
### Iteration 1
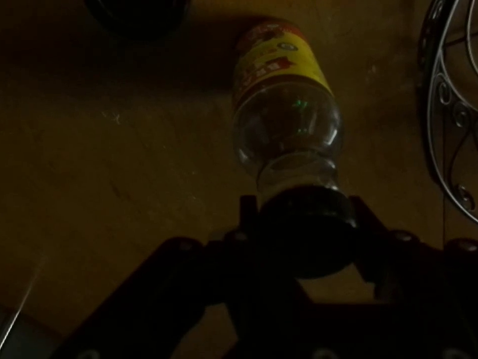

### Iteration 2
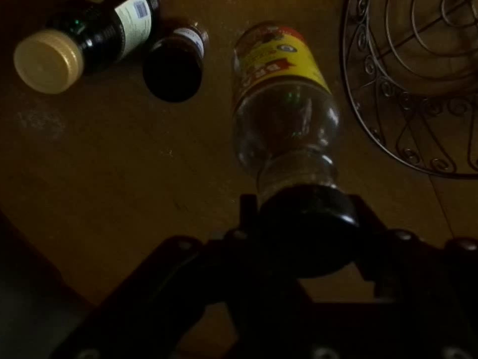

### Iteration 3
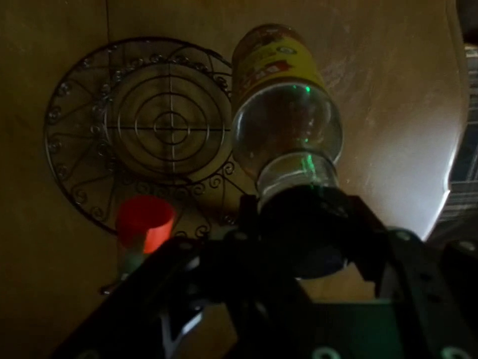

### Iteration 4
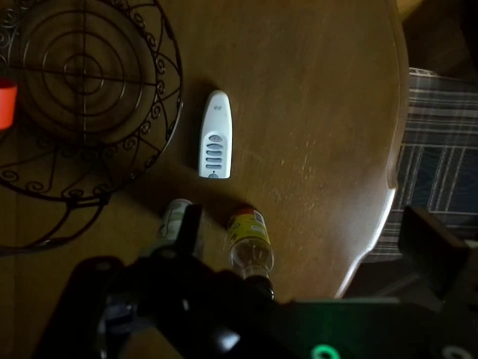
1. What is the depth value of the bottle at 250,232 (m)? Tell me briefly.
0.52 meters from the camera.
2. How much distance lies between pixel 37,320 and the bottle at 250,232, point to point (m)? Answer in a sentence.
They're about 0.44 meters apart.
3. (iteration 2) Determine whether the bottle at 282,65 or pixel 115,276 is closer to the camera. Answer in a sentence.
That would be the bottle at 282,65.
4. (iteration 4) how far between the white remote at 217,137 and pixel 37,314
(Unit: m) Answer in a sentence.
My estimate is 0.46 meters.
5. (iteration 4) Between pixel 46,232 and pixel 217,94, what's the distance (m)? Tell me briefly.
~0.36 meters
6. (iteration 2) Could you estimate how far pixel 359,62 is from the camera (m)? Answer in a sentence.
It's 0.41 meters away.
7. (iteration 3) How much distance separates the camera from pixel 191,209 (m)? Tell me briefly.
Roughly 0.64 meters from the viewpoint.
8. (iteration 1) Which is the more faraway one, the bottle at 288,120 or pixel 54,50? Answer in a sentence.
It would be pixel 54,50.
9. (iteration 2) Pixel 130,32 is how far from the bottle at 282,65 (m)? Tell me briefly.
0.15 meters
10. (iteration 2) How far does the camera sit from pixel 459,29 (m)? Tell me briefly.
Approximately 0.39 meters.
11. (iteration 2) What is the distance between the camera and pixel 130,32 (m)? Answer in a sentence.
Its depth is about 0.29 meters.
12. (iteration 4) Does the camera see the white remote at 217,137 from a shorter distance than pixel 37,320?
yes
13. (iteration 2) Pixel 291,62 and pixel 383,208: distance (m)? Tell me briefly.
Roughly 0.38 meters.
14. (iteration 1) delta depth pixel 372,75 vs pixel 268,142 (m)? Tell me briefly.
Just about 0.12 meters.
